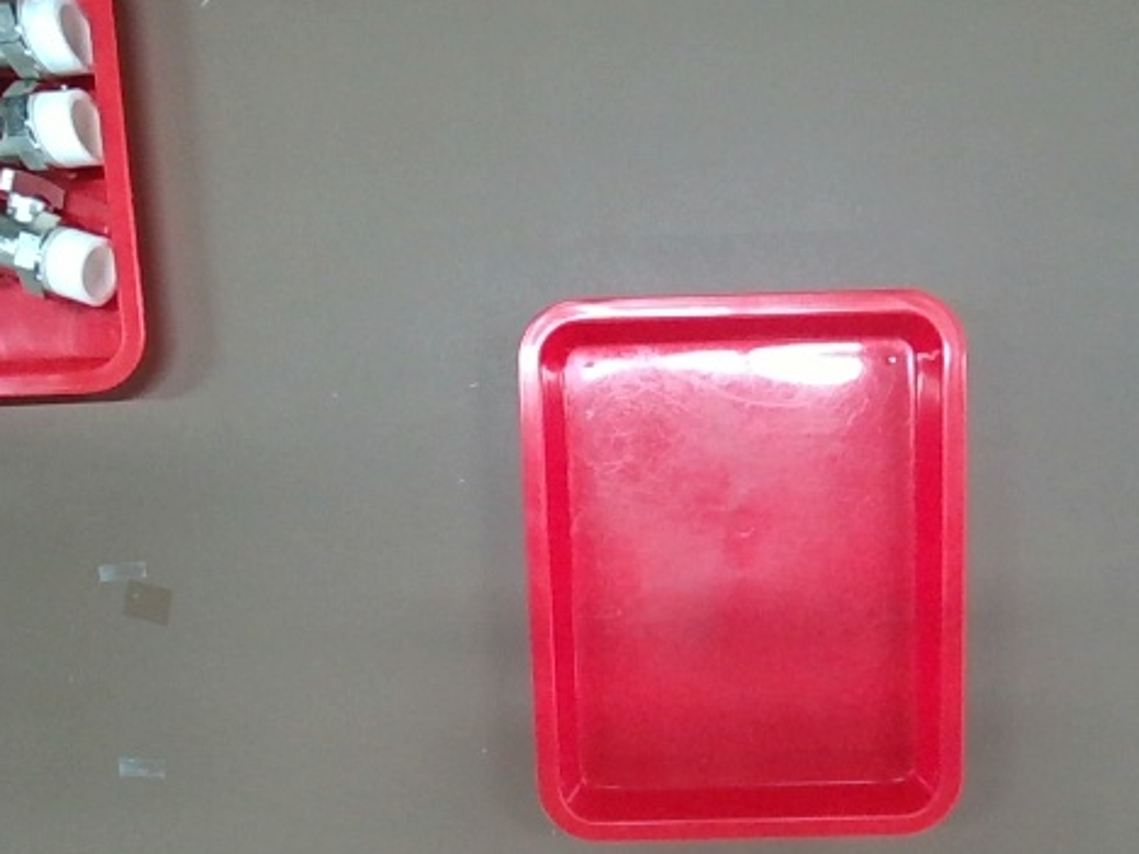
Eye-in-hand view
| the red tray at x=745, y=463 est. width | 25.9 centimetres |
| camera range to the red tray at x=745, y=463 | 58.9 centimetres |
